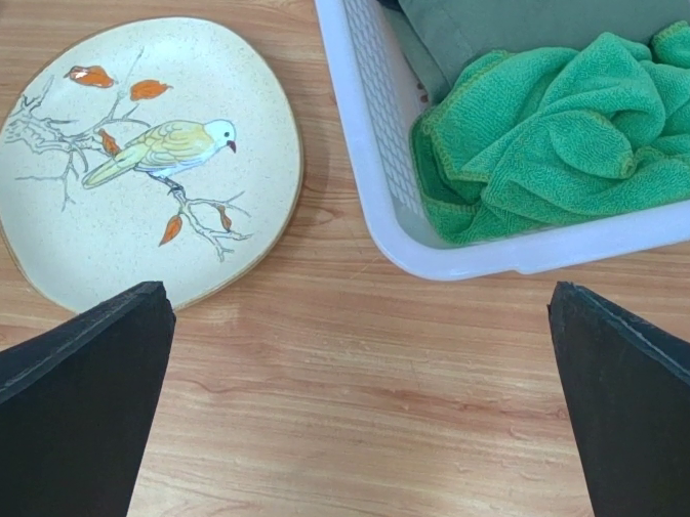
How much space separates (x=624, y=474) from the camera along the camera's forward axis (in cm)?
10.8

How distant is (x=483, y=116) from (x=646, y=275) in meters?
0.139

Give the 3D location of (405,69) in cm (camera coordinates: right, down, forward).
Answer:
(3.9, -12.1, 41.3)

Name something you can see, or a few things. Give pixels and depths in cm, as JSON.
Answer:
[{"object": "cream speckled dish", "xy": [150, 161], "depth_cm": 42.9}, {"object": "counter", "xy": [408, 440], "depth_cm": 38.3}, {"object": "bright green cloth", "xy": [601, 134], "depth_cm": 30.9}, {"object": "white lattice basket", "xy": [640, 233], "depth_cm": 28.8}]

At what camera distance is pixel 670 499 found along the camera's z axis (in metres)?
0.092

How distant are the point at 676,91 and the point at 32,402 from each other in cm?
33.5

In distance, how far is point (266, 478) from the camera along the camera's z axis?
0.388 m

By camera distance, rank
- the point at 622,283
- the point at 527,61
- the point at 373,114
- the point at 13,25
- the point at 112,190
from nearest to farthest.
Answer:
the point at 373,114 → the point at 527,61 → the point at 622,283 → the point at 112,190 → the point at 13,25

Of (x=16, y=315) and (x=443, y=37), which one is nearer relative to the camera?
(x=443, y=37)

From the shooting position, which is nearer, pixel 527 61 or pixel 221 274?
pixel 527 61

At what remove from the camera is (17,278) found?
1.423 ft

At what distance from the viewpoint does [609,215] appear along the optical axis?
1.028 ft

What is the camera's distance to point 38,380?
0.092m

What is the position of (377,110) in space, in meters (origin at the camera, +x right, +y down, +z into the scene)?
(0.018, -0.078, 0.344)

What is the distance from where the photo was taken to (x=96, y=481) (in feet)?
0.369

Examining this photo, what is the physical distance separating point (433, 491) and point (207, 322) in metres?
0.166

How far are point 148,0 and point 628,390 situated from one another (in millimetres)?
459

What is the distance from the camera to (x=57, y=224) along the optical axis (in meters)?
0.424
